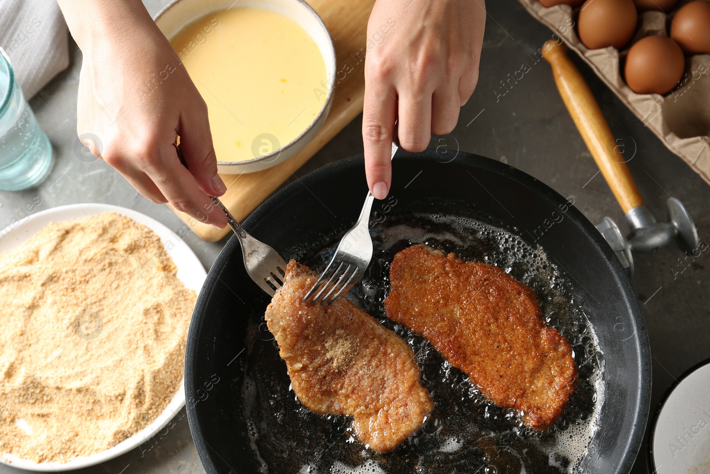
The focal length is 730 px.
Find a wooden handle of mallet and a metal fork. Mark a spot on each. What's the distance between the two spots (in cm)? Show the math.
Wooden handle of mallet: pixel (591, 125), depth ≈ 50.4 cm
Metal fork: pixel (347, 256), depth ≈ 44.5 cm
Difference in the image plane ≈ 18.9 cm
Depth difference = 50.4 - 44.5 = 5.9 cm
Total distance = √(difference in the image plane² + depth difference²) = √(18.9² + 5.9²) = 19.8 cm
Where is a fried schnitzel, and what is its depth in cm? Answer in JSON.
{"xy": [484, 330], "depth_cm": 46.8}
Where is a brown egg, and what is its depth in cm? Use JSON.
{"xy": [654, 65], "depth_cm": 49.4}
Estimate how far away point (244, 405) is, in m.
0.47
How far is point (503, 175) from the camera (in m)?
0.45
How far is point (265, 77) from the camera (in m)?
0.51
